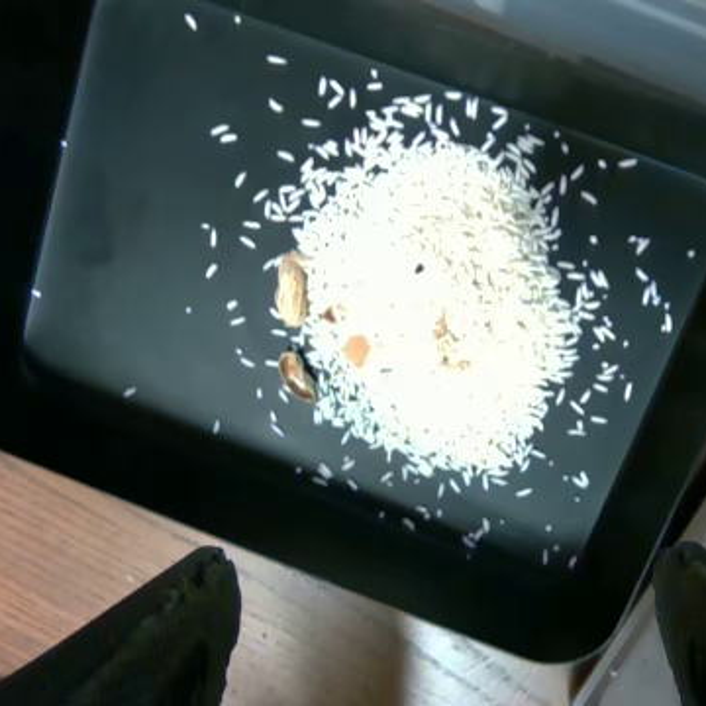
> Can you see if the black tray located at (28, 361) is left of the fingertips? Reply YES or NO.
YES
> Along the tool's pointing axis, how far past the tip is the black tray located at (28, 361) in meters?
0.168 meters
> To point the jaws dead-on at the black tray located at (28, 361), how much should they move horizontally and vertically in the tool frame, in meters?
0.174 meters to the left, 0.049 meters down
